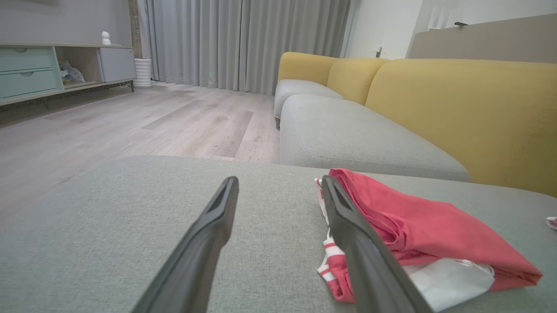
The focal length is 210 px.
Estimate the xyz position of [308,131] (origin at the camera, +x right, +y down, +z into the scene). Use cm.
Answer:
(10.5, -11.7, 74.0)

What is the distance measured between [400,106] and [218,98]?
2.22 meters

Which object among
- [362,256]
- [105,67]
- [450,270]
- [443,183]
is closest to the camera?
[362,256]

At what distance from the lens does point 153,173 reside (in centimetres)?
34.4

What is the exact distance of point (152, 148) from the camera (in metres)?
1.23

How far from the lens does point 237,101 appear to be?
2.73 meters

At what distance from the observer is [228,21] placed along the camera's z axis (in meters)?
3.07

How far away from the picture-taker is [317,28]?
10.339 feet

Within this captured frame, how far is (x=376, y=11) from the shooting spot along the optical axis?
2187 mm

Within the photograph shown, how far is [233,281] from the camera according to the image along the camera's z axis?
7.31 inches

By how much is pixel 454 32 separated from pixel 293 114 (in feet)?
3.60

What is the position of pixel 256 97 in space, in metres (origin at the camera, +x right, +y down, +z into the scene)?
(-0.316, -1.007, 3.129)

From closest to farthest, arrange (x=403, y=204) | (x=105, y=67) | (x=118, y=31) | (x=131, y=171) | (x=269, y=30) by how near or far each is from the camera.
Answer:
(x=403, y=204) < (x=131, y=171) < (x=105, y=67) < (x=118, y=31) < (x=269, y=30)

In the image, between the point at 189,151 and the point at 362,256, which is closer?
the point at 362,256

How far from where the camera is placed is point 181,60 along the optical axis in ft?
10.71

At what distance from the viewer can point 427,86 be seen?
0.95m

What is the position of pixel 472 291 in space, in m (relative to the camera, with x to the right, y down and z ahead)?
(0.177, 0.115, 0.184)

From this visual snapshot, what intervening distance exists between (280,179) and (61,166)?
3.867 ft

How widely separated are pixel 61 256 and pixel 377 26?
107.92 inches

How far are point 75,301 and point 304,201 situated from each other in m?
0.25

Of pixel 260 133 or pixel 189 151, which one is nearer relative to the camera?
pixel 189 151

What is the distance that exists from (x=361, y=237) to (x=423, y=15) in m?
2.08

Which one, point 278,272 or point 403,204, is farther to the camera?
point 403,204
